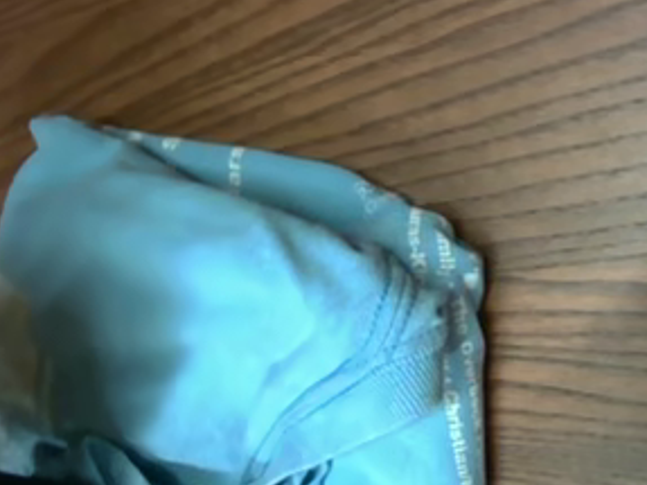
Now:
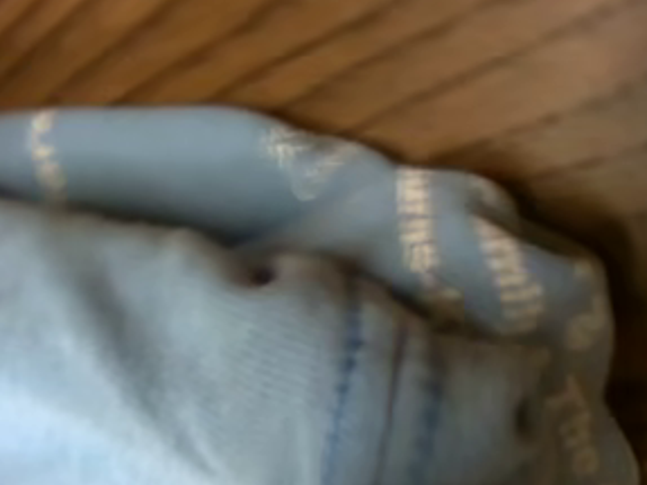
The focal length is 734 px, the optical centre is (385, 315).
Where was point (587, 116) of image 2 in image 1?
[489, 199]
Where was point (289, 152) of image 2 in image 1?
[365, 192]
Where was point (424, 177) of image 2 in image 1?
[421, 212]
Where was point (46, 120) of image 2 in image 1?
[239, 152]
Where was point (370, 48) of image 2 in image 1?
[408, 154]
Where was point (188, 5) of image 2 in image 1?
[327, 116]
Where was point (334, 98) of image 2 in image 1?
[386, 171]
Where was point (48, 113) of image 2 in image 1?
[240, 149]
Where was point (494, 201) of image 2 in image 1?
[446, 228]
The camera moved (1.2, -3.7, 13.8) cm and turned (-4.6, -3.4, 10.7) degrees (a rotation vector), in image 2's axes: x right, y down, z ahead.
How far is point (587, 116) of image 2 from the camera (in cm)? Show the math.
In image 1: (489, 199)
Lens distortion: small
With the camera's turn undone = (489, 199) rotated by (4.6, 3.4, -10.7) degrees = (506, 115)
Shift in x = 506 − 587 = -81 px
Pixels from centre = 506 − 385 = 121 px
Depth = (focal length × move right − pixels from centre × move ahead) ÷ shift = (734 × 1.2 − 121 × 13.8) ÷ (-81) = (880.8 − 1669.8) ÷ (-81) = -789 ÷ (-81) = 9.7 cm
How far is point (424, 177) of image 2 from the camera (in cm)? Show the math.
In image 1: (421, 212)
Lens distortion: small
With the camera's turn undone = (421, 212) rotated by (4.6, 3.4, -10.7) degrees = (440, 142)
Shift in y = 142 − 177 = -35 px
Pixels from centre = 142 − 315 = -173 px
Depth = (focal length × move down − pixels from centre × move ahead) ÷ shift = (734 × (-3.7) − (-173) × 13.8) ÷ (-35) = (-2715.8 − (-2387.4)) ÷ (-35) = -328.4 ÷ (-35) = 9.4 cm
